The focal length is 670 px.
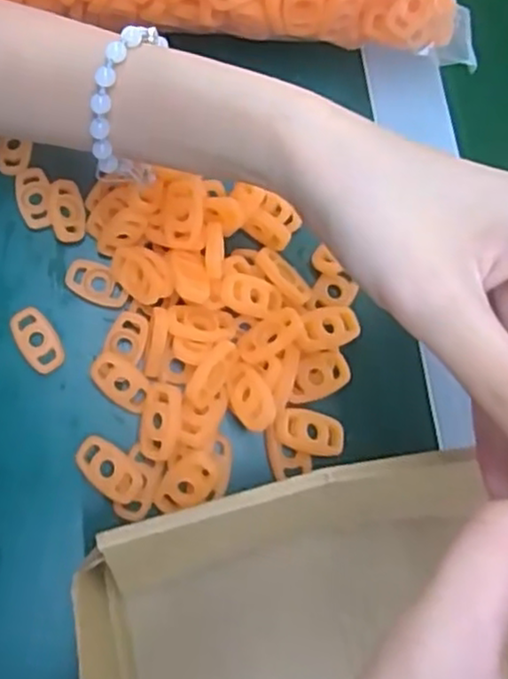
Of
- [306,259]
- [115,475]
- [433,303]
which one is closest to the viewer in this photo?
[433,303]

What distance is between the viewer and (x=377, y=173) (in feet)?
0.671

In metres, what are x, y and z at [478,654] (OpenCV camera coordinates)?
(0.041, 0.058, 0.161)

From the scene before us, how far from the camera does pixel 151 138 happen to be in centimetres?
24.6

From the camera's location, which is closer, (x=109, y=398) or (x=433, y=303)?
(x=433, y=303)

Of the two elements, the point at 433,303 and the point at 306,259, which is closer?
the point at 433,303

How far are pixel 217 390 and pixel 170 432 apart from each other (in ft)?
0.094

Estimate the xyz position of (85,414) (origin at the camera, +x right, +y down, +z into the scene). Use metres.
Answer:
(-0.080, 0.034, 0.323)

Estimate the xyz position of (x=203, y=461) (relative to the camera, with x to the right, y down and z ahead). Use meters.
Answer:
(-0.024, 0.050, 0.312)

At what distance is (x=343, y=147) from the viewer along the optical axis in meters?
0.210

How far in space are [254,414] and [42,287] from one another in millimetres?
118

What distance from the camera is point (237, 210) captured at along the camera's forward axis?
32.1 cm

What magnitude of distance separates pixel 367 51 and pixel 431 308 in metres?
0.201

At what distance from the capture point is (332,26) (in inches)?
12.42

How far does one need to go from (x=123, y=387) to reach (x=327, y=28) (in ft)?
0.654

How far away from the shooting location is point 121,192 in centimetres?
31.7

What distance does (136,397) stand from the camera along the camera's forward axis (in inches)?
12.79

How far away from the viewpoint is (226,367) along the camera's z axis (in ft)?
1.057

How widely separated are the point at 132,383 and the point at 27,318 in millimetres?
60

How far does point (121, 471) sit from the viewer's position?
31.4cm

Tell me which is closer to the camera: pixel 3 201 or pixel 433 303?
pixel 433 303

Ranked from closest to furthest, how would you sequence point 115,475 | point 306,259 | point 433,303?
point 433,303
point 115,475
point 306,259

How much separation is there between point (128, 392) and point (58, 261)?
74mm
